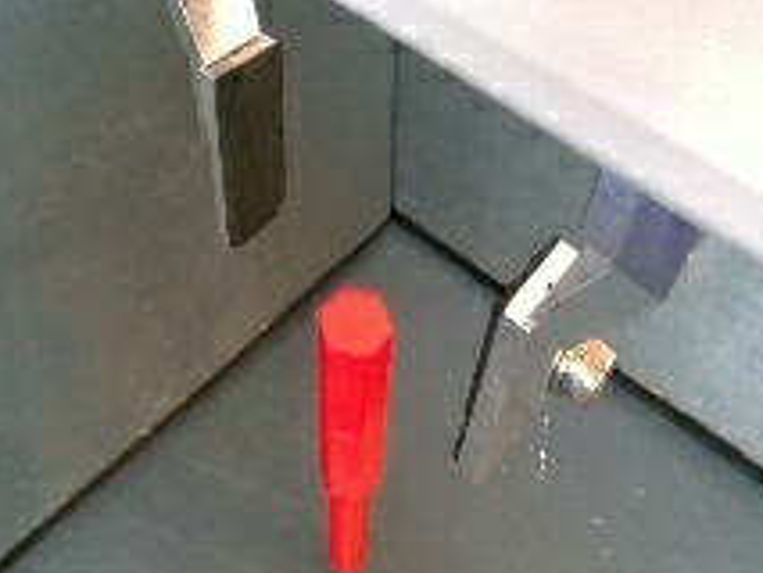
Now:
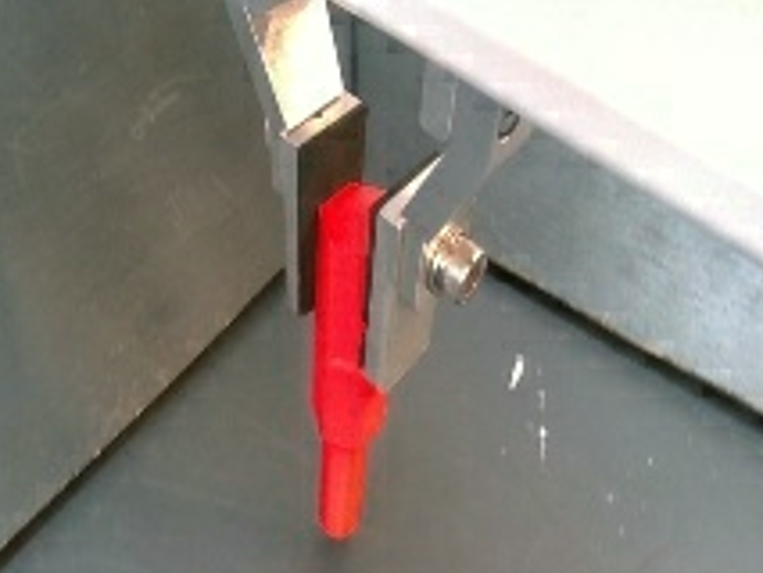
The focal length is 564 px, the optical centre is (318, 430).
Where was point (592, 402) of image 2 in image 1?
[593, 433]
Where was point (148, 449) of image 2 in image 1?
[189, 433]
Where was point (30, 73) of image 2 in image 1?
[107, 99]
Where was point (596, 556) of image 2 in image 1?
out of view
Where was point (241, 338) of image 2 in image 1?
[277, 341]
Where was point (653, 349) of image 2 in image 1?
[655, 389]
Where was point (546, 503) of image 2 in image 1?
[539, 520]
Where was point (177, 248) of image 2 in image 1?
[224, 258]
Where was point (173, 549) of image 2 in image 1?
[206, 523]
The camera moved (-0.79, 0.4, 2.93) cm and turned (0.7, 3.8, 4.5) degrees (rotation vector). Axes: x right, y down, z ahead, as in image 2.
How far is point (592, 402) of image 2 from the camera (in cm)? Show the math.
Same point in image 1: (593, 433)
Lens distortion: small
Without the rotation = (593, 433) rotated by (-0.7, -3.8, -4.5) degrees = (548, 420)
Shift in x = 548 - 592 = -44 px
Pixels from centre = 548 - 318 = 230 px
Depth = (focal length * move right - pixels from centre * move ahead) / shift = (564 * (-0.79) - 230 * 2.93) / (-44) = (-445.56 - 673.9) / (-44) = -1119.46 / (-44) = 25.4 cm
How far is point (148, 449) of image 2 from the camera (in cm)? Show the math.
Same point in image 1: (189, 433)
Lens distortion: small
Without the rotation = (189, 433) rotated by (-0.7, -3.8, -4.5) degrees = (150, 452)
Shift in y = 452 - 449 = 3 px, too small to triangulate
Estimated depth: about 23.8 cm
